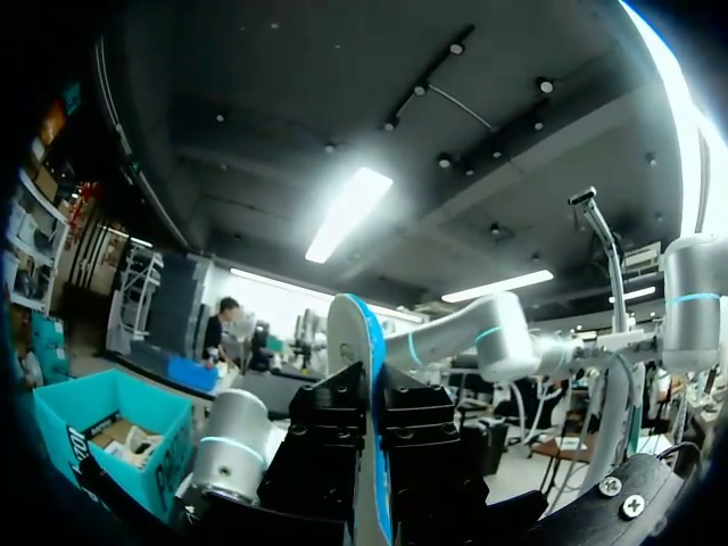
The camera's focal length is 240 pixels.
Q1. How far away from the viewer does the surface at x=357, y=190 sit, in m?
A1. ~1.87m

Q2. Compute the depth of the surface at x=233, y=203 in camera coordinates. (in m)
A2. ~2.90m

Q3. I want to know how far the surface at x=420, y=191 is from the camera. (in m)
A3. ~2.40m

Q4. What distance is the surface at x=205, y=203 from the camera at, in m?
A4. ~2.91m

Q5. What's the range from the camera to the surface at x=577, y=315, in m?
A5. ~4.30m

